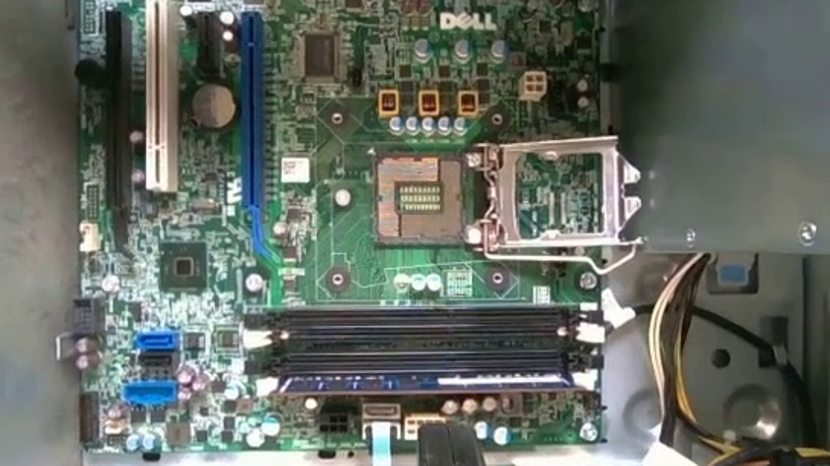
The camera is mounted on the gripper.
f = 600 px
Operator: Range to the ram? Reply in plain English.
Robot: Its depth is about 10.6 inches.
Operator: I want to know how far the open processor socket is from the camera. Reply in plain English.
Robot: Depth: 11.1 inches.
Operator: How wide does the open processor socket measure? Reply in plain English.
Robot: Looks like 1.6 inches.
